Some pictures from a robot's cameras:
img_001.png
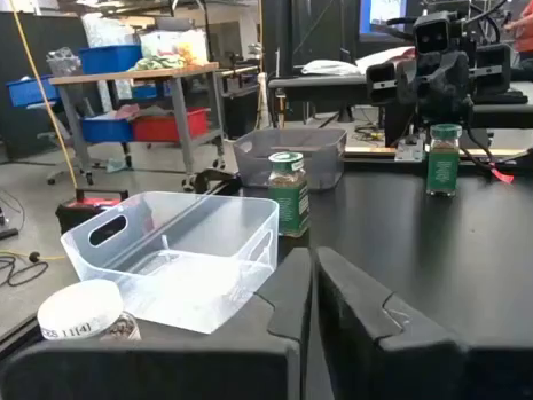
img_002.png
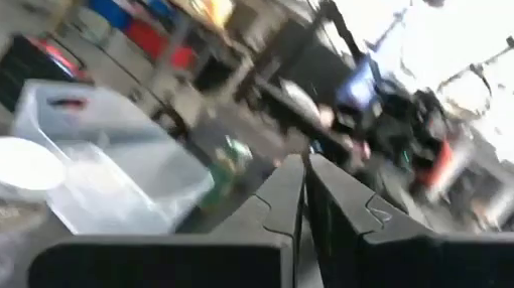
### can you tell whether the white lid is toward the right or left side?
left

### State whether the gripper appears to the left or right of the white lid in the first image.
right

